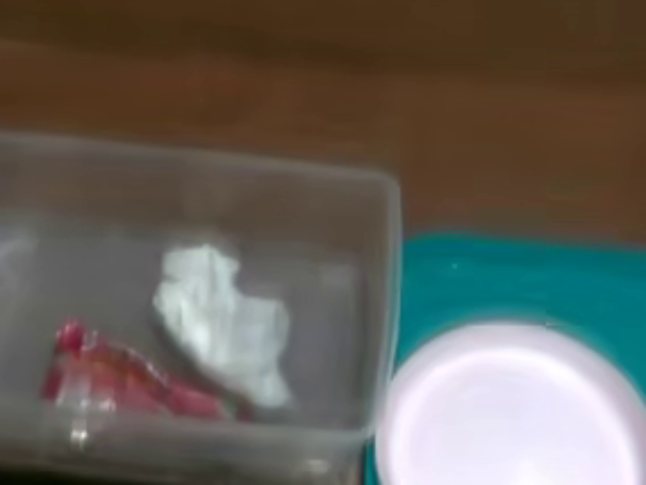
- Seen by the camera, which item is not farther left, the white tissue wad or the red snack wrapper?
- the white tissue wad
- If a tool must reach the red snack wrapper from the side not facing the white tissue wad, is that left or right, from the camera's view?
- left
